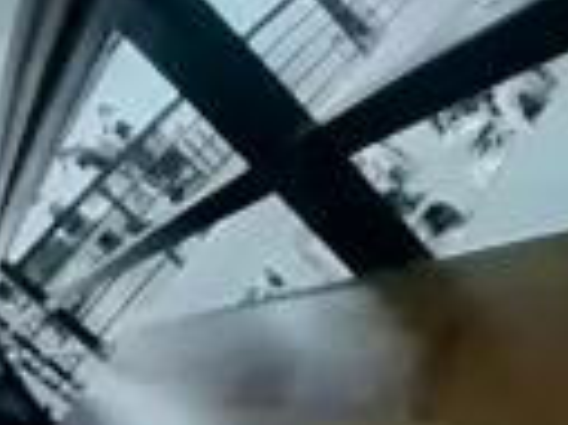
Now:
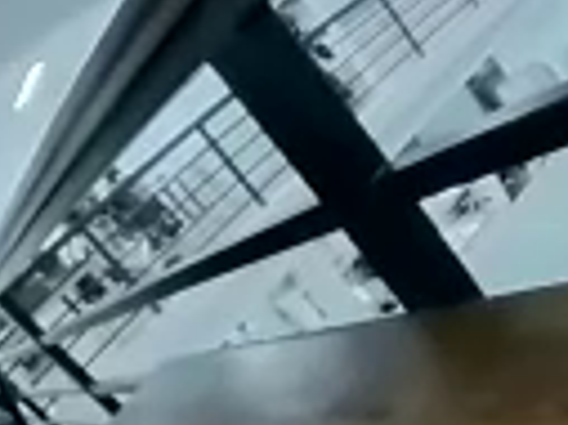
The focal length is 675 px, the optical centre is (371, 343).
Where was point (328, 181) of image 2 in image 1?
[252, 143]
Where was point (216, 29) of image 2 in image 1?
out of view
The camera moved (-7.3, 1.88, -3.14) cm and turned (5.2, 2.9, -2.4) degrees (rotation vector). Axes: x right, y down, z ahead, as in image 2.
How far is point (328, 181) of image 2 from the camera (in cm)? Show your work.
Match in image 1: (252, 143)
Lens distortion: too large to triangulate
Estimated depth ≈ 53.0 cm
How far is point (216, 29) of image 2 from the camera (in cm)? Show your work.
Match in image 1: out of view, so can't triangulate
Estimated depth ≈ 46.0 cm
